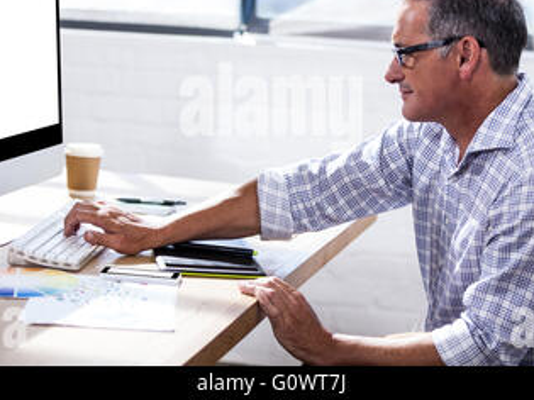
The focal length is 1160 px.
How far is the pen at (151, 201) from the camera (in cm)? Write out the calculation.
Edges: (116, 200), (186, 203)
True size across the line of sight ≈ 14.7 cm
Size in pixels = √((186 - 116)² + (203 - 200)²) = 70 px
Distance = focal length × true size / size in pixels = 1160 × 14.7 / 70 = 243.6 cm
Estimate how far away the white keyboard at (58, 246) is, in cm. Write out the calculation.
Edges: (8, 250), (75, 203)
True size across the line of sight ≈ 13.9 cm
Size in pixels = √((75 - 8)² + (250 - 203)²) = 82 px
Distance = focal length × true size / size in pixels = 1160 × 13.9 / 82 = 196.6 cm
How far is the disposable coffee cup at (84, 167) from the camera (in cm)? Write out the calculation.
Edges: (84, 143), (84, 198)
True size across the line of sight ≈ 12.1 cm
Size in pixels = 198 - 143 = 55 px
Distance = focal length × true size / size in pixels = 1160 × 12.1 / 55 = 255.2 cm
